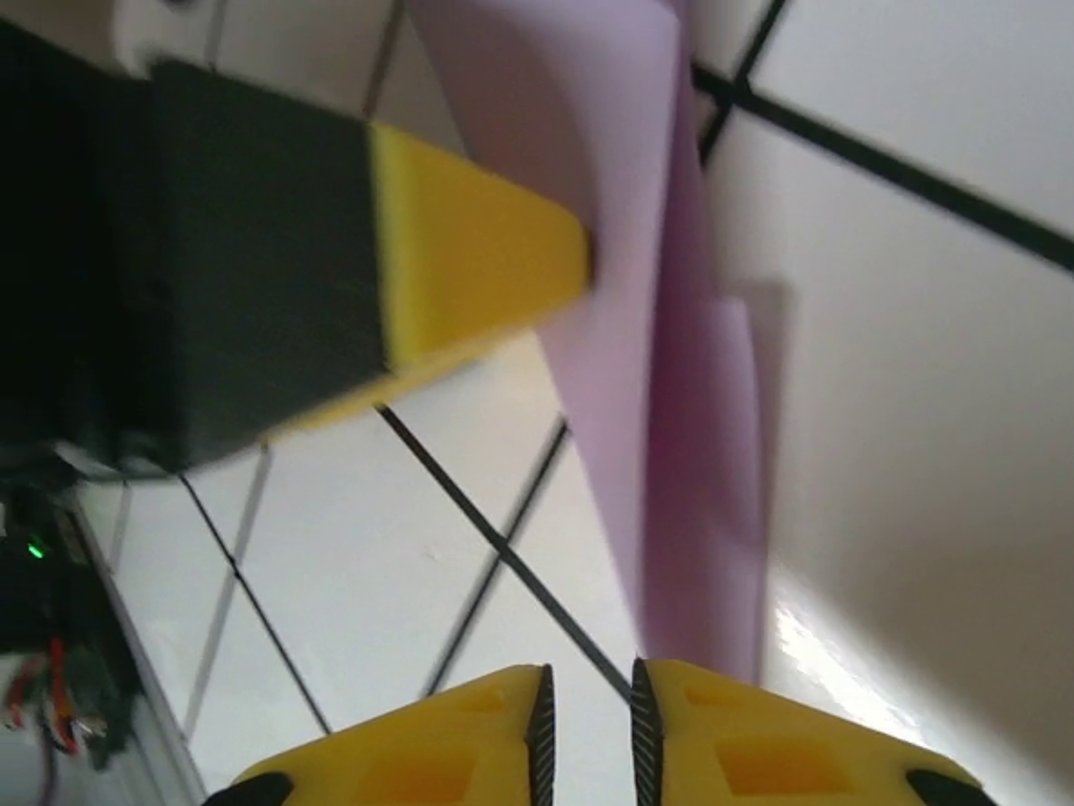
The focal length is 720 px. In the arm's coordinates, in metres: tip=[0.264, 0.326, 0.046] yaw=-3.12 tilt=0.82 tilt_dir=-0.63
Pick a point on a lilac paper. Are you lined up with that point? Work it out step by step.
Lilac paper: pixel (562, 82)
Going straight down, the gripper lands at: (736, 634)
Error right in the image ≈ -0.033 m
Error up in the image ≈ 0.103 m
Image right, in the arm's axes = (cos(yaw), sin(yaw)) = (cos(-3.12), sin(-3.12)) = (-1.000, -0.022)
Image up, in the arm's axes = (-sin(yaw), cos(yaw)) = (0.022, -1.000)
Move = error right × image right + error up × image up = -0.033 × (-1.000, -0.022) + 0.103 × (0.022, -1.000) = (0.035, -0.102) m
Target = tip + move = (0.264, 0.326) + (0.035, -0.102) = (0.299, 0.224) m
Length of the move = √(0.035² + (-0.102)²) = 0.108 m
Lined up (within 0.02 m)? 0.108 ≥ 0.02, so no
